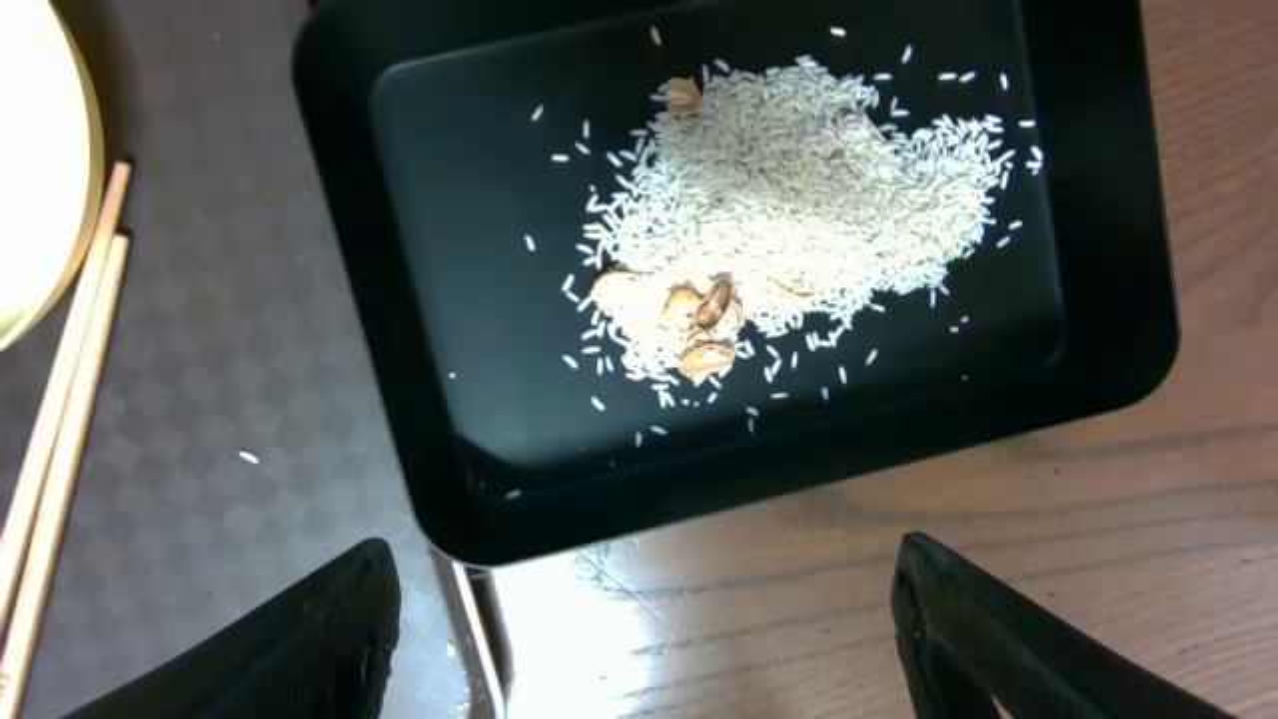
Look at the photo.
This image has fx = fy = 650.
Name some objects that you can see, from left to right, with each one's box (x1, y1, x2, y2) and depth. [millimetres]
- gray placemat: [0, 0, 467, 717]; 242 mm
- black tray: [294, 0, 1178, 565]; 237 mm
- brown nut: [589, 270, 639, 304]; 245 mm
- brown nut: [657, 286, 703, 330]; 247 mm
- brown nut: [667, 78, 701, 118]; 241 mm
- brown nut: [681, 342, 735, 383]; 251 mm
- brown nut: [695, 280, 733, 330]; 248 mm

